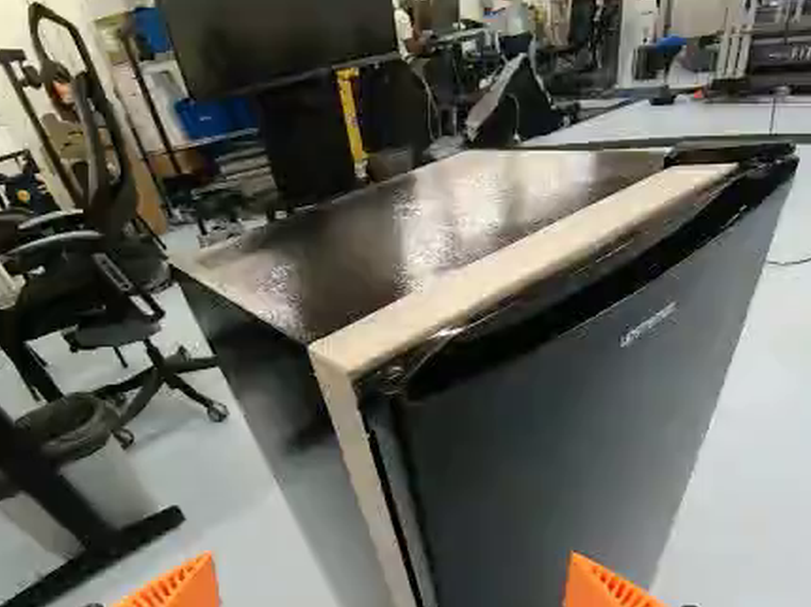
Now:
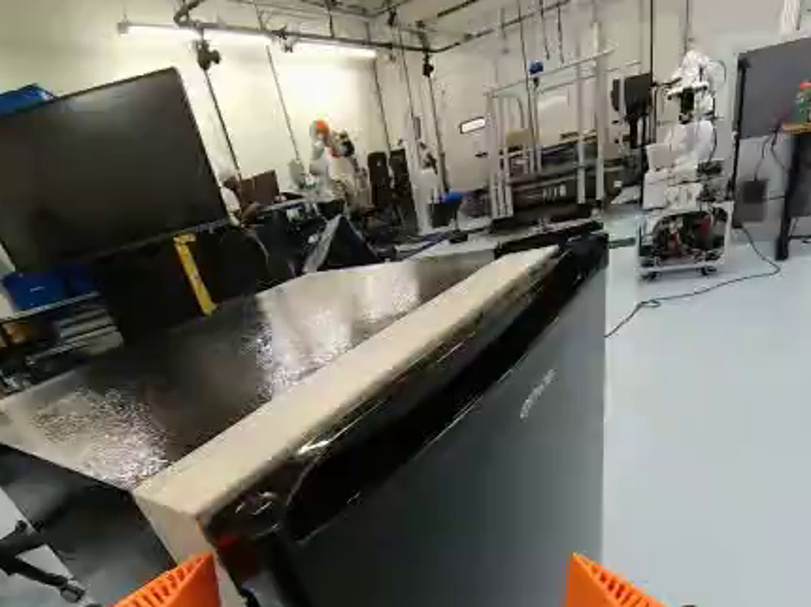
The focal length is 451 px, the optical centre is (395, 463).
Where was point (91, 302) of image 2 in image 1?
[252, 138]
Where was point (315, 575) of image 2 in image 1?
[422, 427]
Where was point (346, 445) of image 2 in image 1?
[466, 339]
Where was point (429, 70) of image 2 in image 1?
out of view
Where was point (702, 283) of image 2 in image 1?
out of view
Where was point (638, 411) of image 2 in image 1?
[809, 359]
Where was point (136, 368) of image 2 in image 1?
[311, 235]
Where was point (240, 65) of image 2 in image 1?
out of view
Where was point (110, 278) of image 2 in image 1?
[271, 113]
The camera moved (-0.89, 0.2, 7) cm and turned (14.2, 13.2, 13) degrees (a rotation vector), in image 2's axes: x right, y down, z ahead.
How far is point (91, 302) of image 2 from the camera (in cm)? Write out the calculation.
Same point in image 1: (252, 138)
Lens distortion: small
Without the rotation = (252, 138) rotated by (-14.2, -13.2, -13) degrees = (96, 307)
Shift in x = 96 - 91 = 5 px, too small to triangulate
Depth by eye: about 407.6 cm
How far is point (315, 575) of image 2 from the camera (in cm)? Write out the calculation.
Same point in image 1: (422, 427)
Lens distortion: small
Without the rotation = (422, 427) rotated by (-14.2, -13.2, -13) degrees = (321, 546)
Shift in y = 546 - 575 = -29 px
Pixels from centre = 546 - 463 = 83 px
Depth = (focal length * move down - pixels from centre * move ahead) / shift = (451 * 0.2 - 83 * 7) / (-29) = (90.2 - 581) / (-29) = -490.8 / (-29) = 16.9 cm
